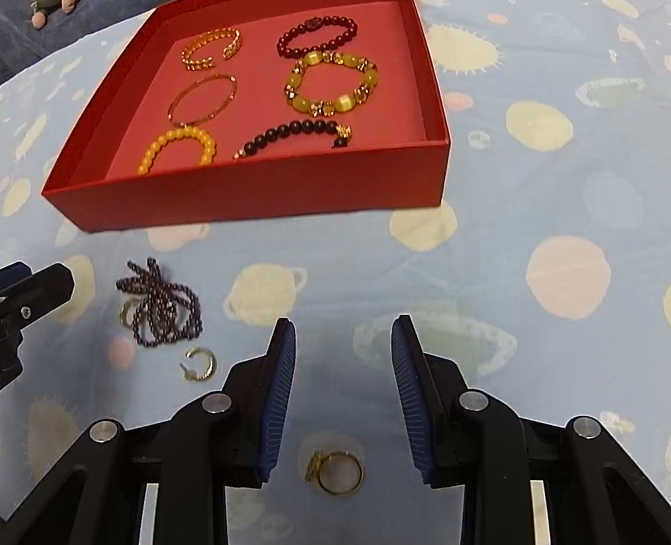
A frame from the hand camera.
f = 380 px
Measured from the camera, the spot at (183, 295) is 0.199 m away.
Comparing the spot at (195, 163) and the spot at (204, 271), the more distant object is the spot at (195, 163).
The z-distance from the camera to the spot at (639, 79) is 0.208 m.
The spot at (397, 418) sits 0.157 m from the camera.
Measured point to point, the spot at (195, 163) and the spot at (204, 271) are 0.082 m apart.
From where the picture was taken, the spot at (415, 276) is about 0.182 m away.
